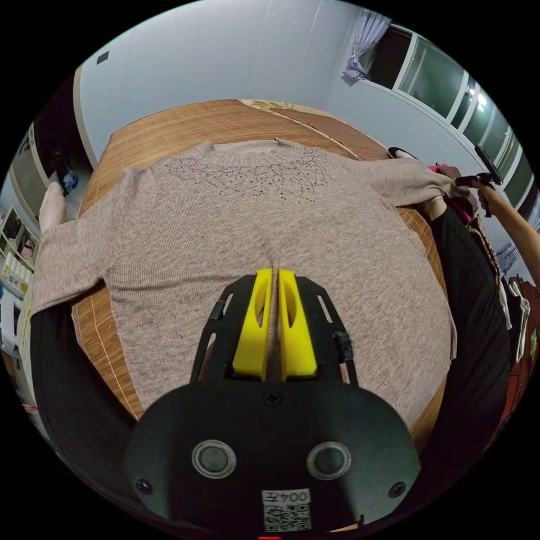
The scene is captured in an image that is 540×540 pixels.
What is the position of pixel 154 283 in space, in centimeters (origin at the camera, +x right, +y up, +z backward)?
(-15.8, -1.2, -17.6)

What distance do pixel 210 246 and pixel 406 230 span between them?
1.596 feet

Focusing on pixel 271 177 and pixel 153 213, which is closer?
pixel 153 213

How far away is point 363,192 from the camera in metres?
0.366

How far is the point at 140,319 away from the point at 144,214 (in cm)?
18.3

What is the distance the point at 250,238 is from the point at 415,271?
0.379 metres

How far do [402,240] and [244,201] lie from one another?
1.254ft

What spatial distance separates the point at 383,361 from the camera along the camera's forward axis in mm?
193

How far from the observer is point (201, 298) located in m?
0.185

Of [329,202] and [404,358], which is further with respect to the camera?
[329,202]

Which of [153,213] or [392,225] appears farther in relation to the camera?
[392,225]

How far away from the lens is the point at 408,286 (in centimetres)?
26.3

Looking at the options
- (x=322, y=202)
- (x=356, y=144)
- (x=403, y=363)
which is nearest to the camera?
(x=403, y=363)

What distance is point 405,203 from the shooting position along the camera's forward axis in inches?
15.84

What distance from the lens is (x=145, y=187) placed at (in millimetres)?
237

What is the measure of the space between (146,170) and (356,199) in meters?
0.527

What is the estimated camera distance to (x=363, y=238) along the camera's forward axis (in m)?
0.286

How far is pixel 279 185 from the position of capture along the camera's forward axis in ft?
0.995

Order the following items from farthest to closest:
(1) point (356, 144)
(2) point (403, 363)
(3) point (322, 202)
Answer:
(1) point (356, 144)
(3) point (322, 202)
(2) point (403, 363)

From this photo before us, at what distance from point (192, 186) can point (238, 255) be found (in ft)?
0.620

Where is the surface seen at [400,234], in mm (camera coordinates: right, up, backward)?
(331, 105, -325)

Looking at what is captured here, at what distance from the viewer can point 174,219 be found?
0.223m

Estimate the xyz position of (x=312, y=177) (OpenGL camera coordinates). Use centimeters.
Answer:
(9.7, 24.0, -34.2)
